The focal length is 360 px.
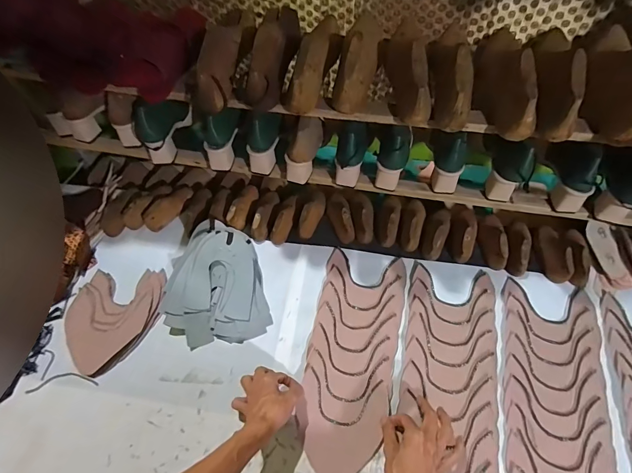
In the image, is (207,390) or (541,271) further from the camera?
(541,271)

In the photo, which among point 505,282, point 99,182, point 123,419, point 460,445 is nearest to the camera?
point 460,445

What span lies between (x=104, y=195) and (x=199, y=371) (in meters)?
0.50

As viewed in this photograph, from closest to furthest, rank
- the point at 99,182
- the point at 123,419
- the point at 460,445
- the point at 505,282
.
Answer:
the point at 460,445
the point at 123,419
the point at 505,282
the point at 99,182

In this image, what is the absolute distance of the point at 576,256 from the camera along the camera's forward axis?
0.71 metres

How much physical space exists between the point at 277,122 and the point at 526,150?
0.49 m

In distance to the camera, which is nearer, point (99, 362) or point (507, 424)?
point (507, 424)

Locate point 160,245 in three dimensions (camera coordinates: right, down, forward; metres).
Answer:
(-0.363, 0.021, 0.837)

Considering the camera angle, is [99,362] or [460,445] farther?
[99,362]

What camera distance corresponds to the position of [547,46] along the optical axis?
610 mm

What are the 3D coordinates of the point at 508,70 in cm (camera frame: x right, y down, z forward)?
(29.8, -25.7, 55.7)

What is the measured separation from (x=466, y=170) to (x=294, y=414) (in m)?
0.78

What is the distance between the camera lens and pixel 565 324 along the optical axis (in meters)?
0.70

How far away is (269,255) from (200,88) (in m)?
0.38

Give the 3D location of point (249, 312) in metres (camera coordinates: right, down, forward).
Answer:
(-0.130, 0.149, 0.704)

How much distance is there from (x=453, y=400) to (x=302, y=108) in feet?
1.86

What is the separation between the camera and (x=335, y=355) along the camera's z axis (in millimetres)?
690

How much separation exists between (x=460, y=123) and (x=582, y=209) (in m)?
0.36

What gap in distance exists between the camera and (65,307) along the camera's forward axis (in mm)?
764

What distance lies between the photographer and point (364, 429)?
24.47 inches

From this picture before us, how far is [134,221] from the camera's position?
2.778 feet

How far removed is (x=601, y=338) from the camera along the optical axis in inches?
26.55

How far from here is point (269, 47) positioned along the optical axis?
576mm
